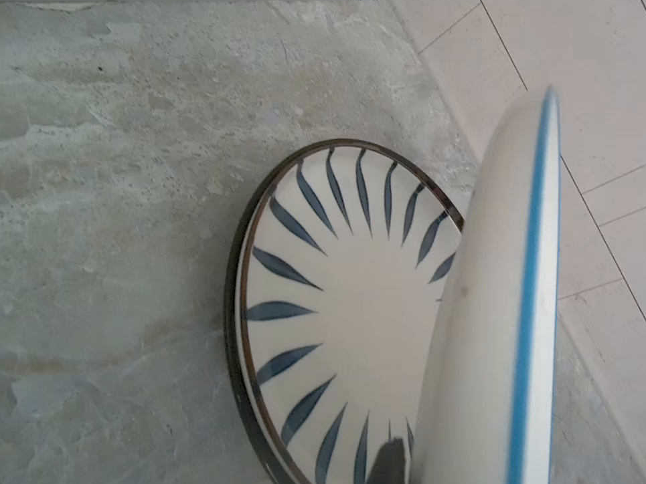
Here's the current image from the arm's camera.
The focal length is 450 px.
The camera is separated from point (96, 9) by 10 inches.
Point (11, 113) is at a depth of 8 inches.
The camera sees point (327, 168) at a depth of 11 inches.
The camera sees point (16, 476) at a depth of 7 inches.
